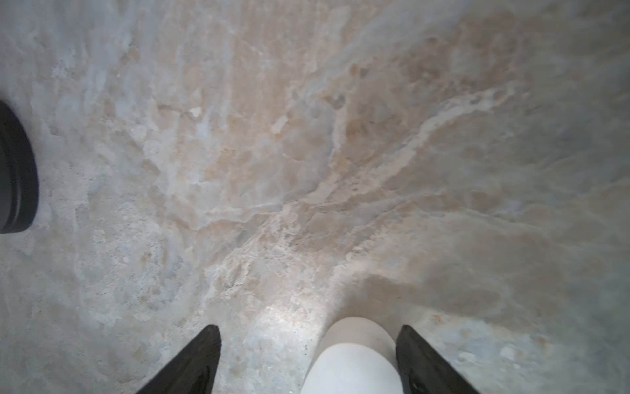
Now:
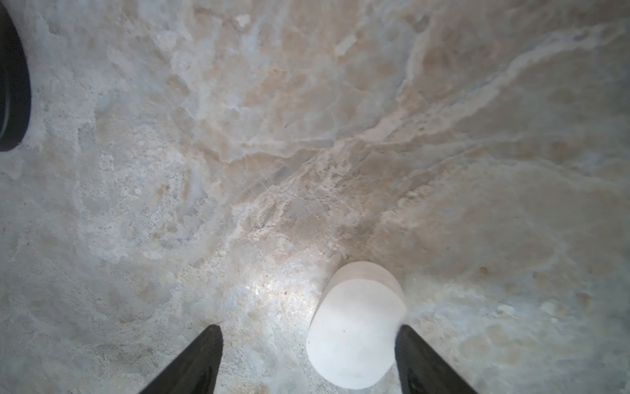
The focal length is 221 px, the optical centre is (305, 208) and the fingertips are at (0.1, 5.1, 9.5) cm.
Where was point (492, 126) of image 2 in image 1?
[416, 183]
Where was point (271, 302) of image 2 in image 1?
[248, 358]
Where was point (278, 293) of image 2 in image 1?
[253, 349]
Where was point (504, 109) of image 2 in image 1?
[423, 167]
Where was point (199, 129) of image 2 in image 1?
[170, 203]
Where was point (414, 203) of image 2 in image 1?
[360, 256]
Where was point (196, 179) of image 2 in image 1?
[172, 246]
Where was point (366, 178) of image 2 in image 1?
[315, 236]
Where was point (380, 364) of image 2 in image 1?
out of view
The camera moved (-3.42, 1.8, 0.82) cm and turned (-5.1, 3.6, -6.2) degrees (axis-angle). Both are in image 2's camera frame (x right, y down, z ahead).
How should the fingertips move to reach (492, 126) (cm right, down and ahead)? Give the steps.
Same point in image 1: (416, 183)
Lens distortion: small
Corrected for the turn = (416, 183) rotated by (5.1, -3.6, 6.2) degrees = (403, 175)
Disparity in x = 403 - 492 = -89 px
Pixels from centre = 403 - 305 = 98 px
Depth = (focal length * move right - pixels from centre * move ahead) / disparity = (221 * (-3.42) - 98 * 0.82) / (-89) = (-755.82 - 80.36) / (-89) = -836.18 / (-89) = 9.4 cm
Right of the camera: about 8.0 cm
Down from the camera: about -3.3 cm
Offset = (right, down, depth) - fingertips = (8.0, -3.3, 9.4) - (0.1, 5.1, 9.5) = (7.9, -8.4, -0.1) cm
Between the fingers? no
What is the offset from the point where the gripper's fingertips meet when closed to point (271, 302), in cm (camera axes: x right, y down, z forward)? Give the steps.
Same point in image 1: (248, 358)
Lens distortion: small
Corrected for the turn = (248, 358) rotated by (5.1, -3.6, 6.2) degrees = (222, 326)
Disparity in x = 222 - 271 = -49 px
Pixels from centre = 222 - 305 = -83 px
Depth = (focal length * move right - pixels from centre * move ahead) / disparity = (221 * (-3.42) - (-83) * 0.82) / (-49) = (-755.82 - (-68.06)) / (-49) = -687.76 / (-49) = 14.0 cm
Right of the camera: about -2.1 cm
Down from the camera: about 5.5 cm
Offset = (right, down, depth) - fingertips = (-2.1, 5.5, 14.0) - (0.1, 5.1, 9.5) = (-2.2, 0.4, 4.5) cm
Between the fingers? no
